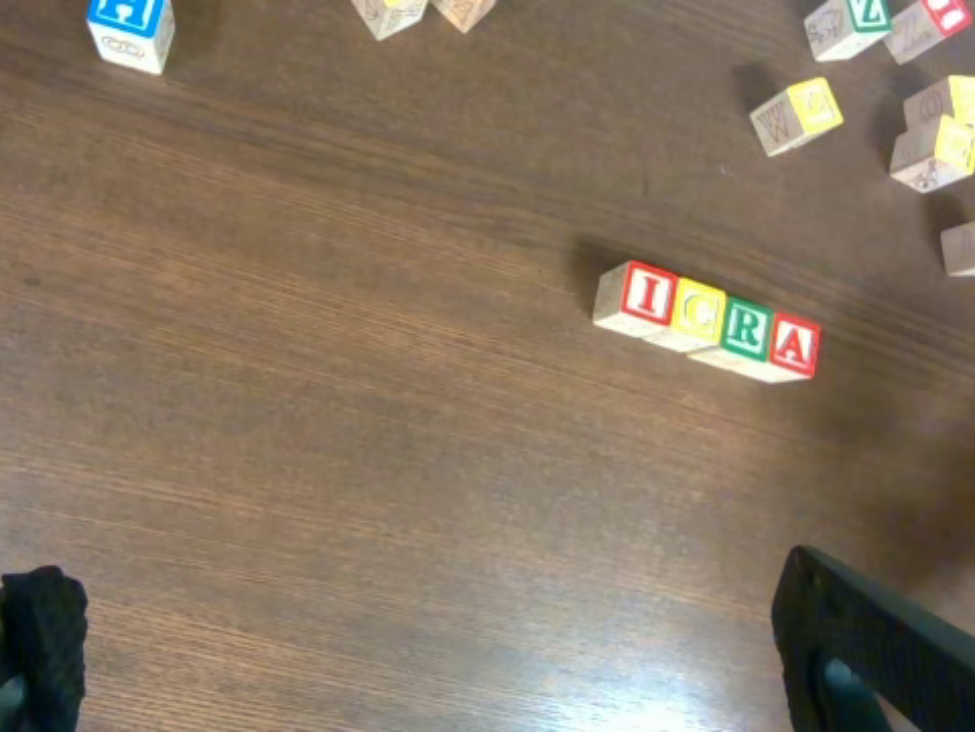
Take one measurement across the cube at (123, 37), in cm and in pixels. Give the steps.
Actual size ≈ 3.5 cm
Edges: (94, 37), (171, 37)
Apparent size = 171 − 94 = 77 px
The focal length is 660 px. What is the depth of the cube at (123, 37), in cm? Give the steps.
Distance from the camera = focal length × actual size / apparent size = 660 × 3.5 / 77 = 30.0 cm
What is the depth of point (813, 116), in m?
0.388
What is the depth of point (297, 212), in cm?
34.0
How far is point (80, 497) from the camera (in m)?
0.300
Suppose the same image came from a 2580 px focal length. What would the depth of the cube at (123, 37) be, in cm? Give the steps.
Distance from the camera = focal length × actual size / apparent size = 2580 × 3.5 / 77 = 117.3 cm
